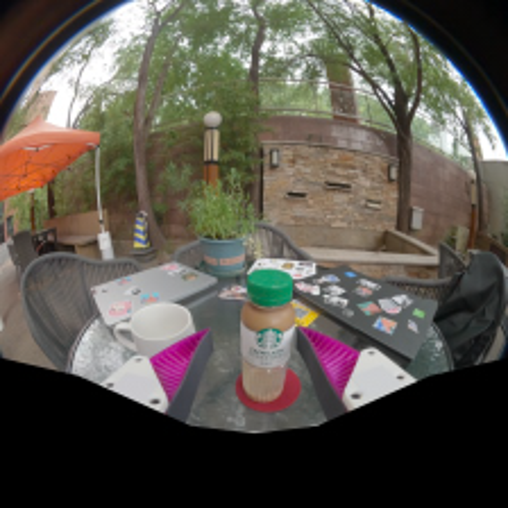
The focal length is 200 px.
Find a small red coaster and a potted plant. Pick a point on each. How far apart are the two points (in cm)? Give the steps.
Small red coaster: pixel (289, 393), depth: about 21.0 cm
Potted plant: pixel (223, 216), depth: about 54.2 cm
Offset in the image plane: about 31.5 cm
Depth offset = 54.2 - 21.0 = 33.2 cm
Total distance = sqrt(offset in the image plane^2 + depth offset^2) = sqrt(31.5^2 + 33.2^2) = 45.8 cm
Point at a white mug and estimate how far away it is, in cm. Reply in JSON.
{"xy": [153, 329], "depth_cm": 26.3}
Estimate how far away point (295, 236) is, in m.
3.339
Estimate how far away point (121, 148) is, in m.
2.601
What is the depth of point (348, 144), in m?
2.864
